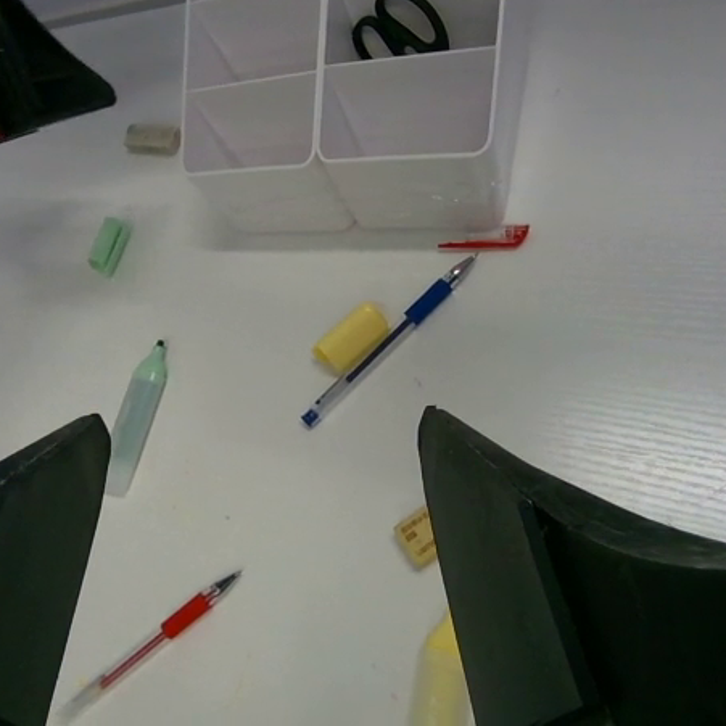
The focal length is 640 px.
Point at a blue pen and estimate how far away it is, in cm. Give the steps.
Pixel: (440, 290)
Edge pixels: (305, 424), (475, 254)
Apparent span = √((475 - 305)² + (424 - 254)²) = 240 px
Physical span ≈ 13.6 cm
Depth = focal length × physical span / apparent span = 640 × 13.6 / 240 = 36.3 cm
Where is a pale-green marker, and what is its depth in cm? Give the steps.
Pixel: (132, 424)
Edge pixels: (108, 493), (162, 342)
Apparent span = √((162 - 108)² + (493 - 342)²) = 160 px
Physical span ≈ 10.4 cm
Depth = focal length × physical span / apparent span = 640 × 10.4 / 160 = 41.6 cm
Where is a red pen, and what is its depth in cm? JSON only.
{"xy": [208, 598], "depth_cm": 34.5}
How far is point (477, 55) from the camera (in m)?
0.307
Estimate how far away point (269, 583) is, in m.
0.339
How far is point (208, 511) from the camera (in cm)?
37.2
